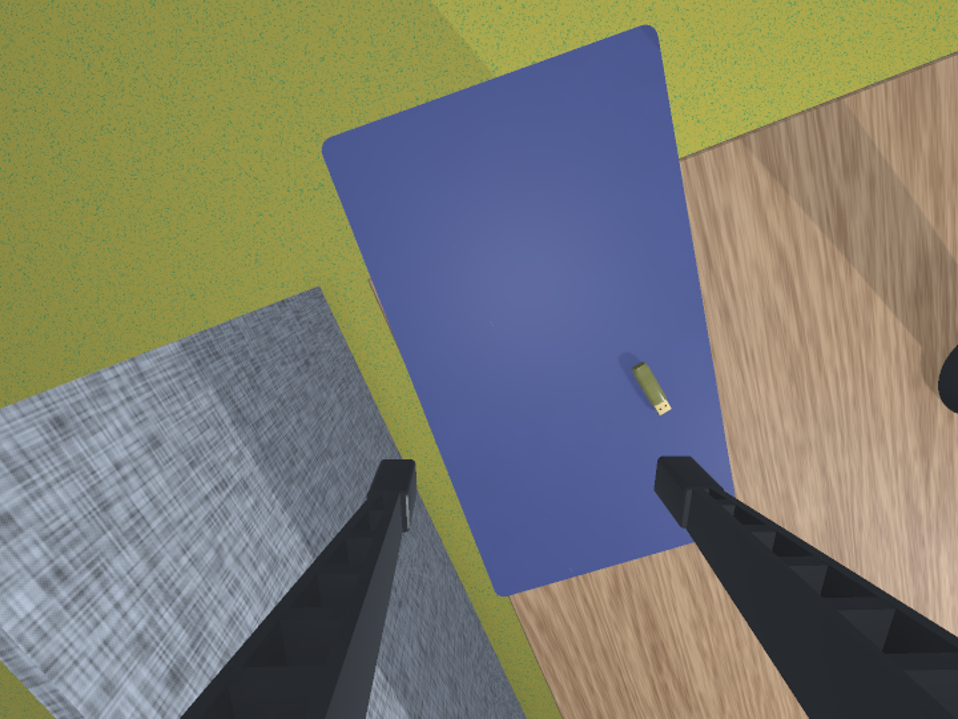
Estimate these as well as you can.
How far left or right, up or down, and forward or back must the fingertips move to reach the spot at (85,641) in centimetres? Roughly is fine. 33 cm to the left, 25 cm down and 17 cm forward
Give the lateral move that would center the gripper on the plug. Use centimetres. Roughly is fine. 14 cm to the right
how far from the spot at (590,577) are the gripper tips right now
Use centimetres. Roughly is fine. 39 cm
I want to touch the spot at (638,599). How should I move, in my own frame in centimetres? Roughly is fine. 16 cm to the right, 31 cm down and 26 cm forward
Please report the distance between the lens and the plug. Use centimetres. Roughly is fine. 38 cm
